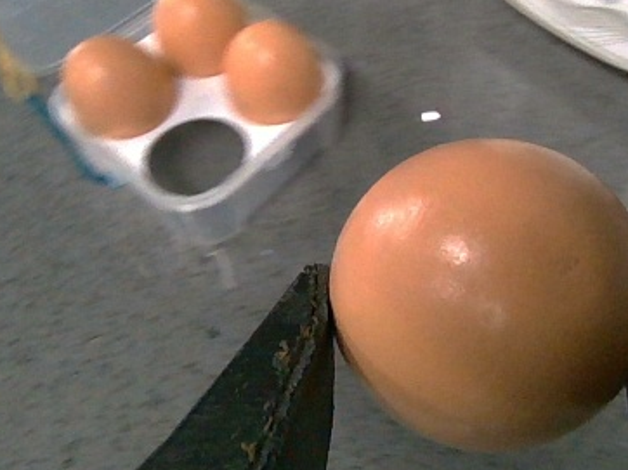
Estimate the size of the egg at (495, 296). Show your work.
Real span ≈ 3.9 cm
Edge pixels: (379, 180), (603, 405)
Apparent span = √((603 - 379)² + (405 - 180)²) = 317 px
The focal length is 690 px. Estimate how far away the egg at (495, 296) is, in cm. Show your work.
Distance = focal length · real span / apparent span = 690 · 3.9 / 317 = 8.5 cm
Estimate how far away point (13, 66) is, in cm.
26.9
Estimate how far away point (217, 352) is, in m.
0.263
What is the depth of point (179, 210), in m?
0.266
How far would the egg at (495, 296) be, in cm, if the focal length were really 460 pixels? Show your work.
Distance = focal length · real span / apparent span = 460 · 3.9 / 317 = 5.7 cm
